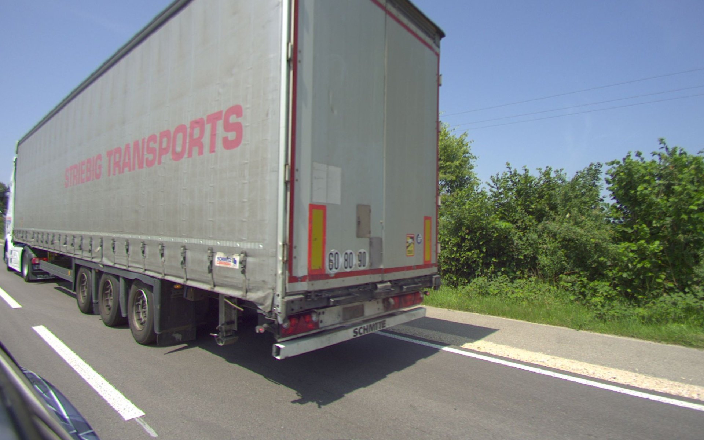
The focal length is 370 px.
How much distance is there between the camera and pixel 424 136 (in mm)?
2000

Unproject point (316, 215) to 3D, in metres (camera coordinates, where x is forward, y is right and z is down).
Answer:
(2.47, -0.20, -0.02)

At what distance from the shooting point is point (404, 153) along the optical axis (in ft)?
6.88

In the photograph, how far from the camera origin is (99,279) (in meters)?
9.19

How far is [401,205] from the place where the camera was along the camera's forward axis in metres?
2.09

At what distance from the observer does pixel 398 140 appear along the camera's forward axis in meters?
2.12

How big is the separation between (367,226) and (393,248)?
0.25 m

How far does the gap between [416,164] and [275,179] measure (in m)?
1.12

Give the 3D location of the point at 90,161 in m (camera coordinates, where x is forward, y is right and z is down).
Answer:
(6.11, -4.27, -0.93)

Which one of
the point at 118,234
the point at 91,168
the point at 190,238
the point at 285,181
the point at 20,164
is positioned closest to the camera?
the point at 285,181

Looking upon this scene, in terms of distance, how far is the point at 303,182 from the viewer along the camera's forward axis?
2.56 meters

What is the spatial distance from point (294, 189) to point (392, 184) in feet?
2.53

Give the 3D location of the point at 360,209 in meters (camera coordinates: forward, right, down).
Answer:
(2.24, 0.09, -0.05)

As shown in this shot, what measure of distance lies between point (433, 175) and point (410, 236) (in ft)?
1.12

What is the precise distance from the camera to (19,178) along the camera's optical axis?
435 inches

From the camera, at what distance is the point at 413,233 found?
6.70 ft

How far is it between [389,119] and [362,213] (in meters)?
0.57

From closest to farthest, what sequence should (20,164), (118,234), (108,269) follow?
(118,234)
(108,269)
(20,164)

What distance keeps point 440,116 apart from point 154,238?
355 centimetres

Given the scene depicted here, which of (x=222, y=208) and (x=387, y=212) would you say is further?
(x=222, y=208)

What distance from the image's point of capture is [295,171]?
8.51 feet

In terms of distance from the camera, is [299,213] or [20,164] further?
[20,164]
